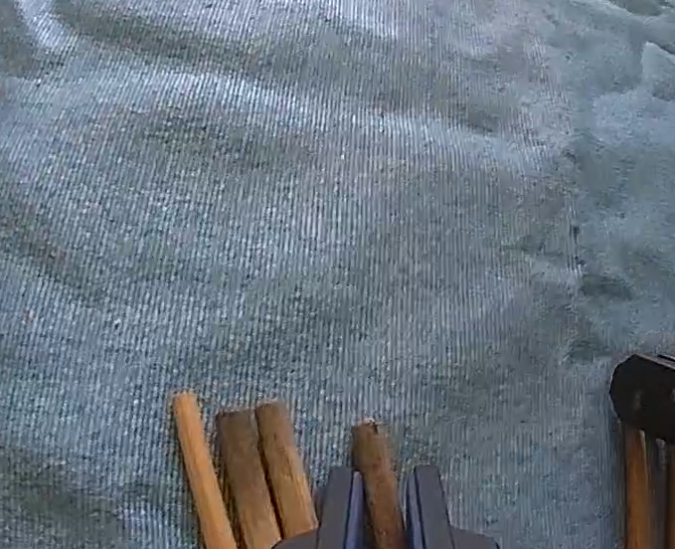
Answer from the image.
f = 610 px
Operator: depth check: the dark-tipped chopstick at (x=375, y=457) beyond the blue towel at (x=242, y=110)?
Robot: nope
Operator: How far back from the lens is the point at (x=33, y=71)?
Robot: 14.7 centimeters
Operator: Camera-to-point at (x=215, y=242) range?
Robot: 14.1 centimeters
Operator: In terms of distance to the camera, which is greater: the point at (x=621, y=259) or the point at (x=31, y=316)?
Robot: the point at (x=621, y=259)
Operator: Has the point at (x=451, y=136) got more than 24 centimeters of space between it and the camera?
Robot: nope
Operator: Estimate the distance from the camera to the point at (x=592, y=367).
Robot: 15.5 centimeters
